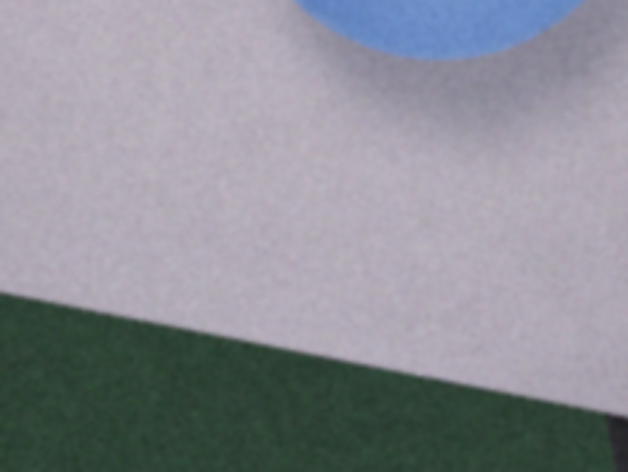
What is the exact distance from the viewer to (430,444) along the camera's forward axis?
1707mm

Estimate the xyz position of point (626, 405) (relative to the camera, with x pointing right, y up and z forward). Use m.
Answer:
(0.192, -0.104, 0.545)

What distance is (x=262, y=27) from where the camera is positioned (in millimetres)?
425

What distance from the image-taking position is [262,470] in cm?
179.6

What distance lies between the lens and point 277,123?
45.4 cm

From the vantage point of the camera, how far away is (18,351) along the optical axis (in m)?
1.658

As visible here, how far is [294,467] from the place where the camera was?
1783 millimetres

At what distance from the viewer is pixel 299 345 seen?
21.32 inches

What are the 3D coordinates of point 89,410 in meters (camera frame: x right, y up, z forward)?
(-0.401, -0.318, 1.735)

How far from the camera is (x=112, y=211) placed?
1.632ft

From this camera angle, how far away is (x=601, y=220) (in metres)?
0.465

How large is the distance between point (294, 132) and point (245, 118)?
0.92 inches

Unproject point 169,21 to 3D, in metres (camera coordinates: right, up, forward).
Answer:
(-0.062, 0.094, 0.430)
